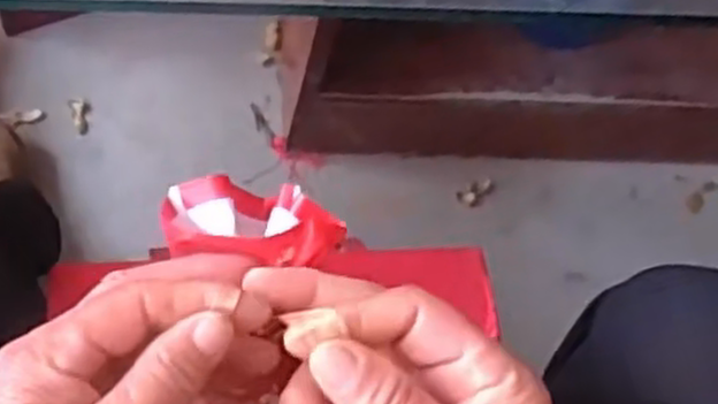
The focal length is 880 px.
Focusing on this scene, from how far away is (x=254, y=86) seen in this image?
2.813 ft

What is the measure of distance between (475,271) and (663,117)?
0.406 meters

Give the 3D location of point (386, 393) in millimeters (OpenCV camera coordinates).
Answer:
(7, 60, 283)

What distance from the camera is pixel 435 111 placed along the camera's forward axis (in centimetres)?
78.8

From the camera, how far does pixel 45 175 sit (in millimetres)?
806

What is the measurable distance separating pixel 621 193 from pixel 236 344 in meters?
0.653

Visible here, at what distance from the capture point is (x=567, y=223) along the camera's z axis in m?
0.868

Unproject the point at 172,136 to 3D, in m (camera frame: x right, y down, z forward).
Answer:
(-0.180, -0.062, 0.814)

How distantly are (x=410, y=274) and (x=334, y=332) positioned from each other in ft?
0.839

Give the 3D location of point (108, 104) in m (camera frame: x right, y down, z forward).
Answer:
(-0.247, -0.096, 0.830)

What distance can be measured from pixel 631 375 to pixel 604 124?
18.70 inches

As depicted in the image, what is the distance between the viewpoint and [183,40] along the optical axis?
86.2 cm

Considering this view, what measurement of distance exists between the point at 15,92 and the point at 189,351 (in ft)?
2.066

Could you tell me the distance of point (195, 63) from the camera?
85.9cm

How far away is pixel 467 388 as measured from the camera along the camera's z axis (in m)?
0.303

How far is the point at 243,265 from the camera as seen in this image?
12.50 inches

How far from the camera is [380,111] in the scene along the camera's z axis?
800mm
